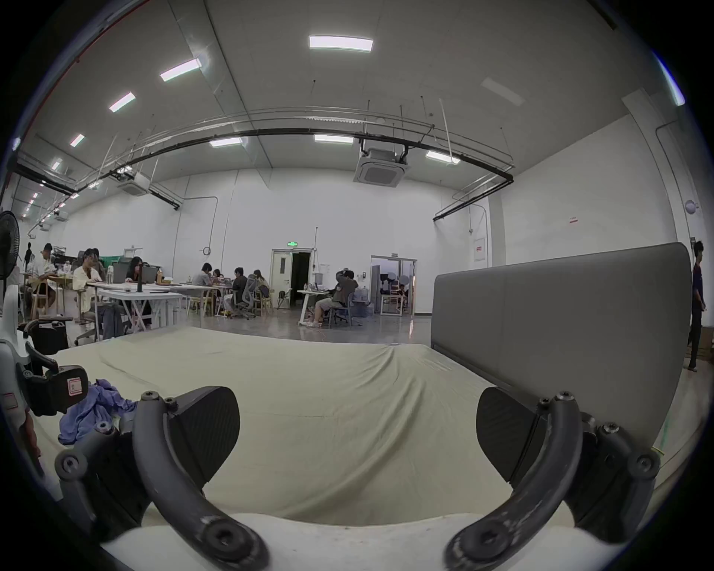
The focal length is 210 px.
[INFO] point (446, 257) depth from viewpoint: 777.5 centimetres
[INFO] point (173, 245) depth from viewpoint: 633.5 centimetres
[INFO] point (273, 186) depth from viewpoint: 698.2 centimetres
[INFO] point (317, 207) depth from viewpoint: 720.7 centimetres
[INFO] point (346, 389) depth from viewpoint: 72.5 centimetres
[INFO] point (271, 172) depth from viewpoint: 690.3 centimetres
